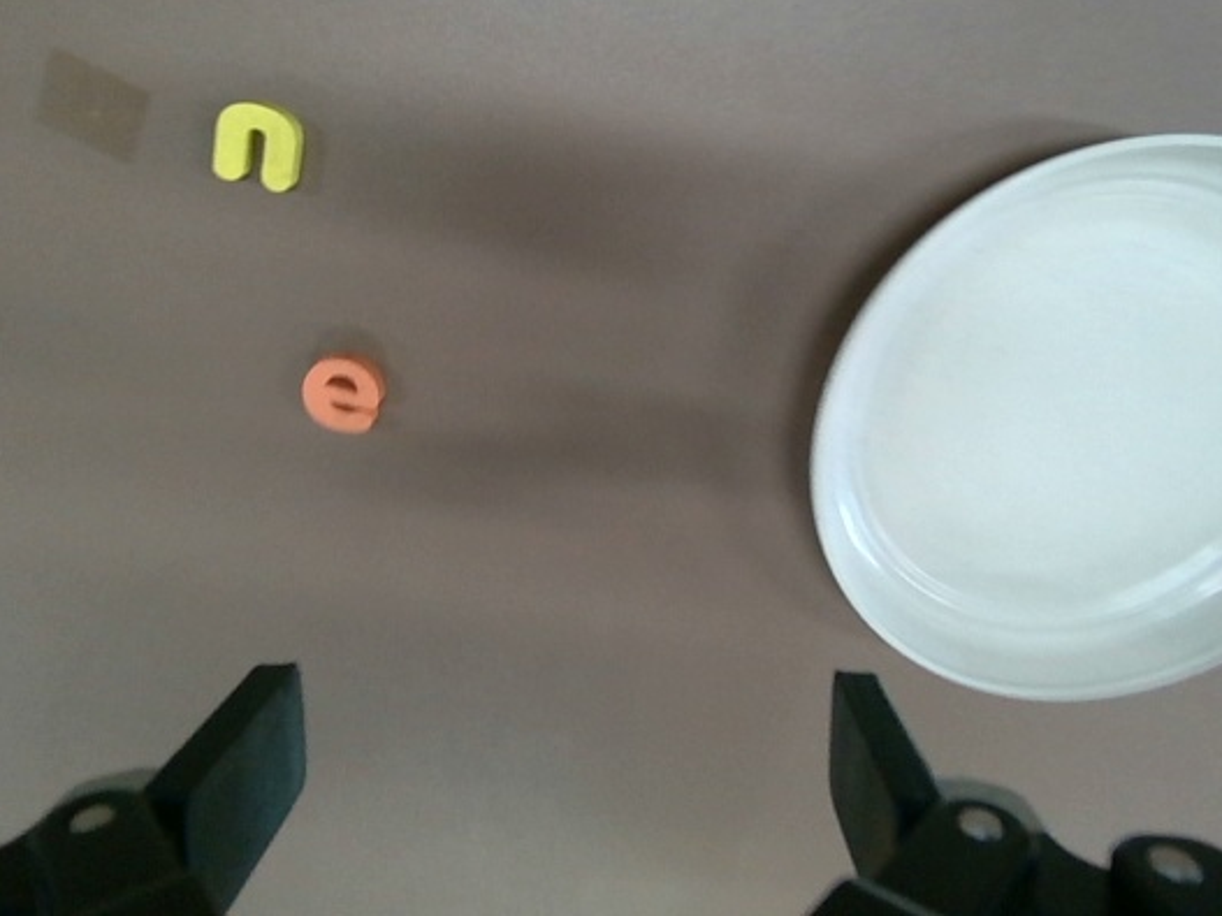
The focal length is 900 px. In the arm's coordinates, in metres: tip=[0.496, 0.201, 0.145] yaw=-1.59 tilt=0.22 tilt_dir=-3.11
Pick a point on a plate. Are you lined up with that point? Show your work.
Plate: pixel (1095, 423)
Where the gripper would land: (592, 396)
Error right in the image ≈ 0.171 m
Error up in the image ≈ -0.011 m
Image right, in the arm's axes = (cos(yaw), sin(yaw)) = (cos(-1.59), sin(-1.59)) = (-0.019, -1.000)
Image up, in the arm's axes = (-sin(yaw), cos(yaw)) = (1.000, -0.019)
Move = error right × image right + error up × image up = 0.171 × (-0.019, -1.000) + (-0.011) × (1.000, -0.019) = (-0.014, -0.171) m
New position = tip + move = (0.496, 0.201) + (-0.014, -0.171) = (0.482, 0.030) m
Distance to move = √((-0.014)² + (-0.171)²) = 0.172 m
Lined up (within 0.02 m)? 0.172 ≥ 0.02, so no
